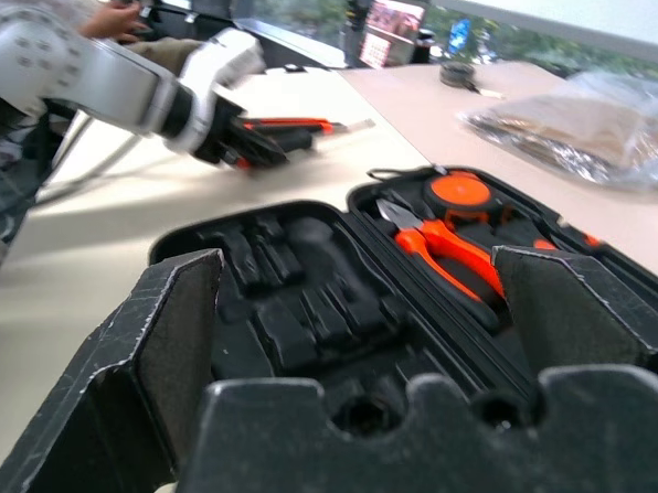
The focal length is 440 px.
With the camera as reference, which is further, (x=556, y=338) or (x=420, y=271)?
(x=420, y=271)

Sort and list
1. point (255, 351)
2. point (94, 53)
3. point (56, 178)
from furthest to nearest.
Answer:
point (56, 178)
point (94, 53)
point (255, 351)

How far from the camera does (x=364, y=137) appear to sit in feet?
1.704

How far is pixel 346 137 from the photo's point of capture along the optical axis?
0.517m

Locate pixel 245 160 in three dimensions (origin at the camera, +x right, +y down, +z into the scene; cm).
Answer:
(-8.0, -8.4, 42.3)

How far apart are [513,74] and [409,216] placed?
58.5 cm

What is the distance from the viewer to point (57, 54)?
0.288 m

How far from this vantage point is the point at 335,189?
41.2cm

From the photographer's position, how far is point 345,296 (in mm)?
266

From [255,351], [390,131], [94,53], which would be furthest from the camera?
[390,131]

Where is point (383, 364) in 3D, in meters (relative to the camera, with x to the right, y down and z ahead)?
(0.029, 0.062, 0.228)

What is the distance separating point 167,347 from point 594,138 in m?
0.505

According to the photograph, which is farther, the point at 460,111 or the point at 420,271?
the point at 460,111

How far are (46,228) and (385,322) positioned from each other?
0.282 meters

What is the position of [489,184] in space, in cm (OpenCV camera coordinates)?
(13.6, -5.2, 36.7)

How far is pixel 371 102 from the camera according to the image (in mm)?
626

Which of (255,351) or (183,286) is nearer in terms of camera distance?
(183,286)

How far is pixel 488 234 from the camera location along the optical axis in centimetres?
31.4

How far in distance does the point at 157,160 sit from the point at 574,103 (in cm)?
49.5

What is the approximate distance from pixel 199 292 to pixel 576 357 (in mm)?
68

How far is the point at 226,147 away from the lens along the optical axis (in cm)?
40.1

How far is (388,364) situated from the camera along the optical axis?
228 mm
